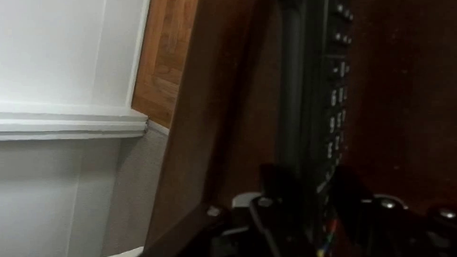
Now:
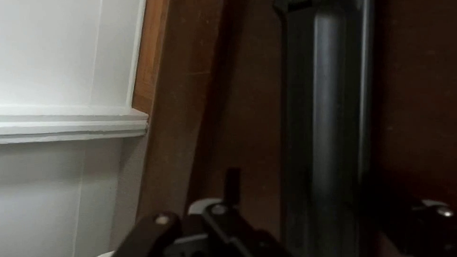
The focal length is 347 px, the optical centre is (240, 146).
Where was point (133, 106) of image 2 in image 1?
[132, 106]
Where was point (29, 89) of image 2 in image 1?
[30, 88]
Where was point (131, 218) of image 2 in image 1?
[126, 219]
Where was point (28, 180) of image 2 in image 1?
[26, 177]
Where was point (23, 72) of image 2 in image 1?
[26, 70]
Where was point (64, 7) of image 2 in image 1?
[69, 7]
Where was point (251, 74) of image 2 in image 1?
[265, 101]
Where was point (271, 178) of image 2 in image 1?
hidden
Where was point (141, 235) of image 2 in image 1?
on the gripper
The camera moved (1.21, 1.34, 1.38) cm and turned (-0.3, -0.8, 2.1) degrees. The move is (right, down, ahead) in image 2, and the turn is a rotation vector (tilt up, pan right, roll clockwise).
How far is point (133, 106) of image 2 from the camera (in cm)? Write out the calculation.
Same point in image 1: (132, 106)
Lens distortion: small
Without the rotation = (132, 106) rotated by (0.3, 0.8, -2.1) degrees = (136, 108)
Disparity in x = 136 − 133 = 3 px, too small to triangulate
Depth ≈ 157.2 cm
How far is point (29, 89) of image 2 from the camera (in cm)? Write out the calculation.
Same point in image 1: (30, 88)
Lens distortion: small
Without the rotation = (30, 88) rotated by (0.3, 0.8, -2.1) degrees = (34, 94)
Disparity in x = 34 − 29 = 5 px, too small to triangulate
Depth ≈ 116.6 cm
